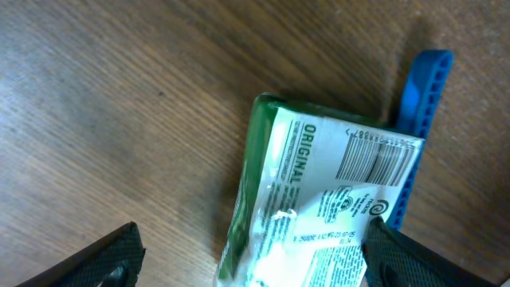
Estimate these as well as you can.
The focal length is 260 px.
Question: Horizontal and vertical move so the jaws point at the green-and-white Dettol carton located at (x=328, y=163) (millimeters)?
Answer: Right: 22 millimeters, then up: 34 millimeters

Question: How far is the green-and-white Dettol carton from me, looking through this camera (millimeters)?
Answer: 75 millimeters

